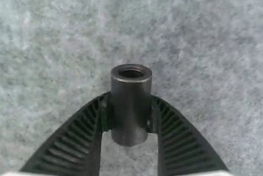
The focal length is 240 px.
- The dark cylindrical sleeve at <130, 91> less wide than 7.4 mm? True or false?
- false
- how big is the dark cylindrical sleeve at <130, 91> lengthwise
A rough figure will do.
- Estimated 40 mm.
